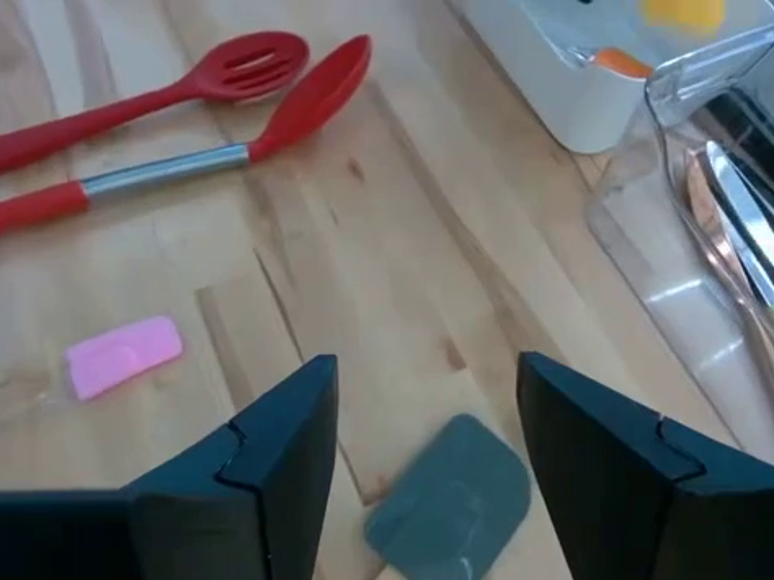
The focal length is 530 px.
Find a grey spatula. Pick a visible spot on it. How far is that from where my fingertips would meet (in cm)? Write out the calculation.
Where the fingertips would meet: pixel (439, 382), depth ~ 10.9 cm
Grey spatula: pixel (451, 500), depth ~ 27.6 cm
Ahead = object depth - fingertip depth = 27.6 - 10.9 = 16.7 cm
Right of the fingertips ~ 2.3 cm
Down from the fingertips ~ 9.0 cm
Straight-line distance = sqrt(ahead**2 + right**2 + down**2) = sqrt(16.7**2 + 2.3**2 + 9.0**2) = 19.1 cm
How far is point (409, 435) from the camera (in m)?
0.296
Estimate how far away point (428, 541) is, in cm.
26.7
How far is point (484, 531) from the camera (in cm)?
27.1
